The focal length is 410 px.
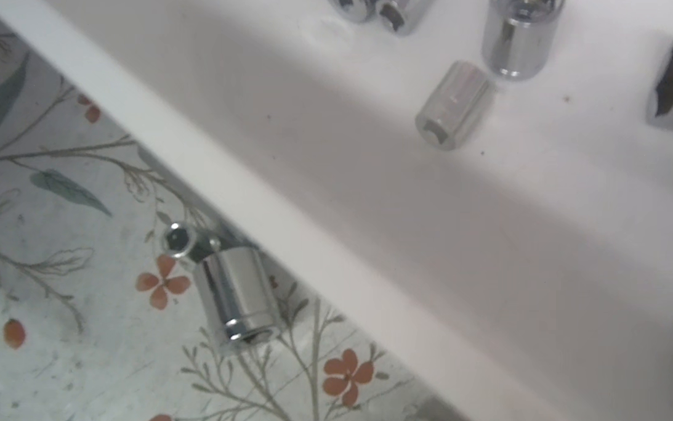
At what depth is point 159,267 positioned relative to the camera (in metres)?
0.131

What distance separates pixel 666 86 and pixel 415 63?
72 millimetres

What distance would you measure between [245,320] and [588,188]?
0.320ft

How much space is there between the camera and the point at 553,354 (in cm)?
9.6

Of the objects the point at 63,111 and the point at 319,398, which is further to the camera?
the point at 63,111

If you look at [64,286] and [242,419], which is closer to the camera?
[242,419]

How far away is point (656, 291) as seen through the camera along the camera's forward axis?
0.094 metres

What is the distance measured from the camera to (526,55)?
11.6 centimetres

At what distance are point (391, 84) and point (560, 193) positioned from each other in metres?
0.060

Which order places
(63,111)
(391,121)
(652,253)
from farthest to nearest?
(63,111)
(391,121)
(652,253)

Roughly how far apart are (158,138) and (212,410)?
3.15 inches

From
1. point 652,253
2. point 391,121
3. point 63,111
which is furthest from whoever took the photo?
point 63,111

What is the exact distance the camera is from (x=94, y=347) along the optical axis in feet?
0.413

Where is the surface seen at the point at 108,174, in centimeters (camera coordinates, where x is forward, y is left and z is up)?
(14.6, 6.9, 0.9)

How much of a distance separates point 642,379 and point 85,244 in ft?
0.525

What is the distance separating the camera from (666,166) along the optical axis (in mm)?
103

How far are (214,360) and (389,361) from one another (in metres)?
0.048

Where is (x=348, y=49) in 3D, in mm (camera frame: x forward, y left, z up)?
(140, -5, 47)

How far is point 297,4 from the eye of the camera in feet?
0.491

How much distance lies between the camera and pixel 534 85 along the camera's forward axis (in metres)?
0.121

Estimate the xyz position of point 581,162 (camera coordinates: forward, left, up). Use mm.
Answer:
(110, -70, 13)

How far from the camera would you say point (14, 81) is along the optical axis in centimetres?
16.7

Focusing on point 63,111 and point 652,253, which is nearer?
point 652,253
